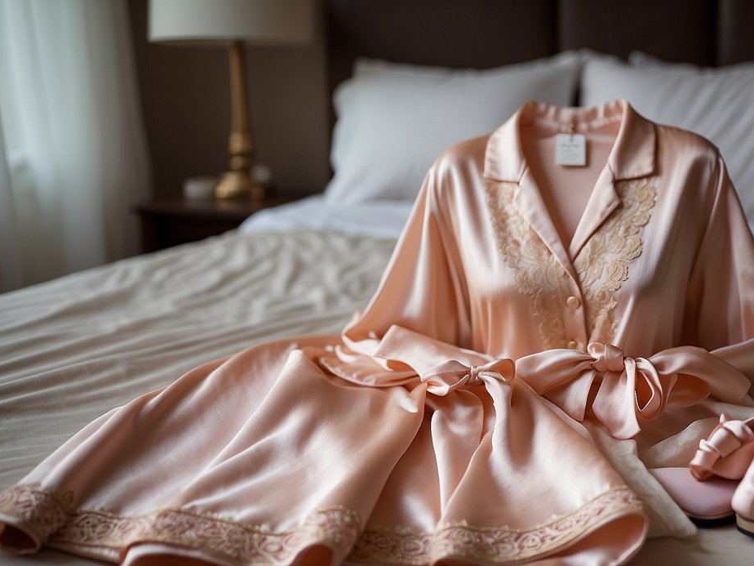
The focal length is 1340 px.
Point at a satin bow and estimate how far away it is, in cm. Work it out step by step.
Position in the image: (628, 381)
Edge pixels: (517, 373), (747, 383)
Apparent size = sqrt((747 - 517)^2 + (383 - 373)^2) = 230 px
Real size: about 26.9 cm
Distance from the camera = focal length * real size / apparent size = 1340 * 26.9 / 230 = 156.7 cm
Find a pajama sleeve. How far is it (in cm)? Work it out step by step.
Position in the image: (735, 291)
Edge pixels: (717, 158), (751, 381)
Apparent size = sqrt((751 - 717)^2 + (381 - 158)^2) = 226 px
Real size: about 27.8 cm
Distance from the camera = focal length * real size / apparent size = 1340 * 27.8 / 226 = 164.8 cm
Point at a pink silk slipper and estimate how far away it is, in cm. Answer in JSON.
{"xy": [717, 466], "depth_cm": 141.9}
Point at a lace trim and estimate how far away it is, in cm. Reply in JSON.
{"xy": [314, 529], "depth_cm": 129.5}
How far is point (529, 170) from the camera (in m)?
1.663
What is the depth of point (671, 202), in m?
1.618
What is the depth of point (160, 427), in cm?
150.3
